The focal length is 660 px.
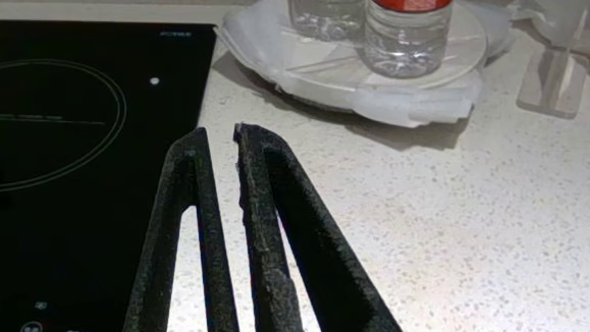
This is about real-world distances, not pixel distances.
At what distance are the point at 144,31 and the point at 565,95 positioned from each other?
0.381m

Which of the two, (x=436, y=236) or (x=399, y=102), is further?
(x=399, y=102)

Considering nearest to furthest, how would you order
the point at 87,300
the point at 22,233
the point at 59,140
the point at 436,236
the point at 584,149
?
1. the point at 87,300
2. the point at 22,233
3. the point at 436,236
4. the point at 59,140
5. the point at 584,149

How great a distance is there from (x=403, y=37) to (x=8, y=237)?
1.081 ft

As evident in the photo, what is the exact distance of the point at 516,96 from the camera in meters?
0.589

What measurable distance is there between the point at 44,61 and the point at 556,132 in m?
0.443

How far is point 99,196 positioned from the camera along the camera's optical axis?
1.493ft

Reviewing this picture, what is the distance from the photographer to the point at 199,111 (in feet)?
1.784

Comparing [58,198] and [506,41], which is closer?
[58,198]

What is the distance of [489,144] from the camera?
536 millimetres

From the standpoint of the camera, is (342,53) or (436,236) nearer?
(436,236)

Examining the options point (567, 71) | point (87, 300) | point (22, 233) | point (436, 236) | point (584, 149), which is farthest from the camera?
point (567, 71)

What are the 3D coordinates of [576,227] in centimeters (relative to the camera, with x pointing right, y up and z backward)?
(18.1, -4.1, -47.0)

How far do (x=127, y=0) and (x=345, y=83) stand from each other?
28.8cm

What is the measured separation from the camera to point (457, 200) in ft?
1.587

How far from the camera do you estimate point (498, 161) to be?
0.519 metres

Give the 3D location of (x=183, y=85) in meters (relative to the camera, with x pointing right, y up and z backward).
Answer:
(-0.100, 0.071, -0.570)

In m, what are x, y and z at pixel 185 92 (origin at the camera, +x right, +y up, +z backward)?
(-0.096, 0.064, -0.562)

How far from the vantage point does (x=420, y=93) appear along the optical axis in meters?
0.506

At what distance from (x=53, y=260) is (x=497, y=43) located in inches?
16.96

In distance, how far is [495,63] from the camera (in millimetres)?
628

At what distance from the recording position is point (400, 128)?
1.786 ft

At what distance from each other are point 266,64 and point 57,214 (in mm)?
212
